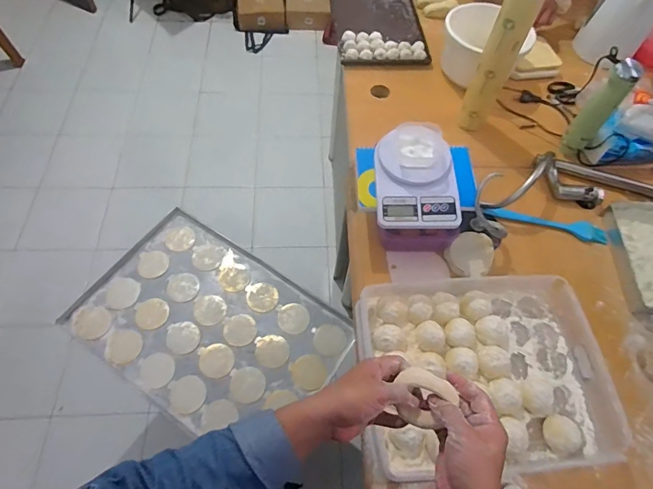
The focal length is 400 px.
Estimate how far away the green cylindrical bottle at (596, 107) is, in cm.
84.0
